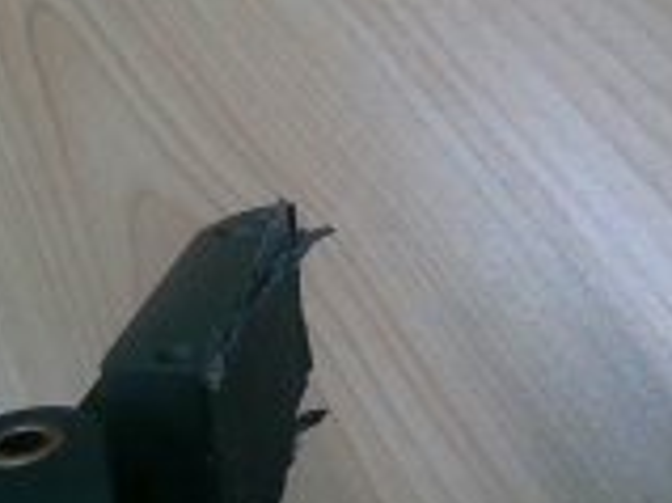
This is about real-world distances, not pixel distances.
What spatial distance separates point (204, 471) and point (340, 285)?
88 millimetres

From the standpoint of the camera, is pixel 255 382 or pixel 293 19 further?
pixel 293 19

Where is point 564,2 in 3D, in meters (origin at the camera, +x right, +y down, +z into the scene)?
(0.044, -0.048, 0.171)

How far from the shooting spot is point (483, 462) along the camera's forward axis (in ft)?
0.45

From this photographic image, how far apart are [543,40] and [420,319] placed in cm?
5.9

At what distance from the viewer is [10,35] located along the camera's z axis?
0.20 meters

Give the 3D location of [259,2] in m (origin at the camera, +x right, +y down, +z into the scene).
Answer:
(-0.015, -0.051, 0.190)

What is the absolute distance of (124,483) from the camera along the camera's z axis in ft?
0.24

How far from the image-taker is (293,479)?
0.478ft

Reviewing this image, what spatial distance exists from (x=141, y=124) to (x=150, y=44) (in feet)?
0.07

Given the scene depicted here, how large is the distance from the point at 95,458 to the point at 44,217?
0.393ft

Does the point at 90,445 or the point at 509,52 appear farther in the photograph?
the point at 509,52

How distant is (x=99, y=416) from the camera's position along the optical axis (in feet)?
0.24

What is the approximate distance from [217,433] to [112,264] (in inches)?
4.19

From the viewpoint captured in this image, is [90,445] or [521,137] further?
[521,137]

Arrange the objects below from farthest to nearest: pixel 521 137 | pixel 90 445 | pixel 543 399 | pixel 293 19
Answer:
pixel 293 19 > pixel 521 137 > pixel 543 399 > pixel 90 445

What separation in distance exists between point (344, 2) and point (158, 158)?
48 mm

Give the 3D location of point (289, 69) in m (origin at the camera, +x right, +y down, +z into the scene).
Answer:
(-0.008, -0.035, 0.181)

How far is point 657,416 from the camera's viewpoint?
0.439ft

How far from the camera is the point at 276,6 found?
18.9cm

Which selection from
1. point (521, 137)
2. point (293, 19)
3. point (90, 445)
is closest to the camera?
point (90, 445)

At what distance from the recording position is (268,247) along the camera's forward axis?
0.09 meters

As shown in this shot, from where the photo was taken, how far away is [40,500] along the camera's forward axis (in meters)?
0.07
